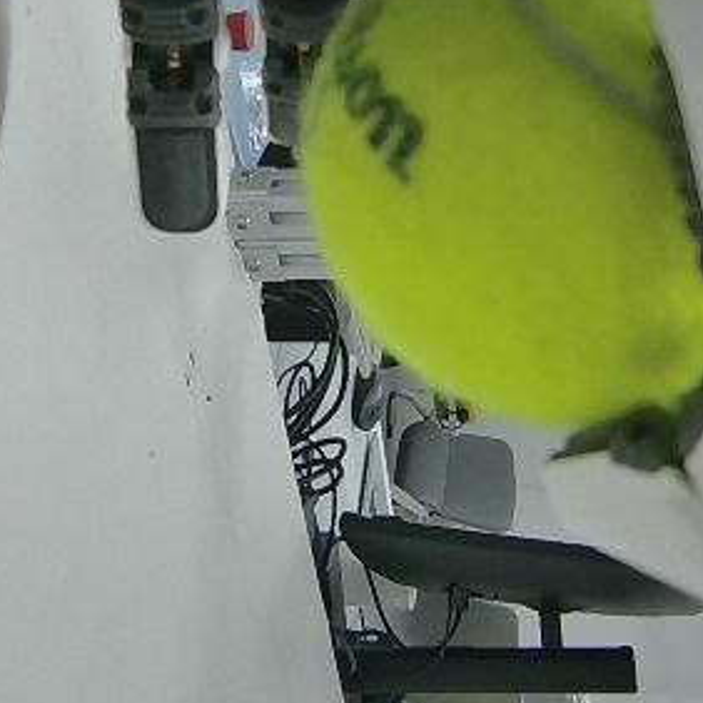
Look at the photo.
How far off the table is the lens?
18.4 centimetres
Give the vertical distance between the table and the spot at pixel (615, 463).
19.0 centimetres
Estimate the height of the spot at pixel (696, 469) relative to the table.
19.6 centimetres
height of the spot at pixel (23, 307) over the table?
0.0 centimetres
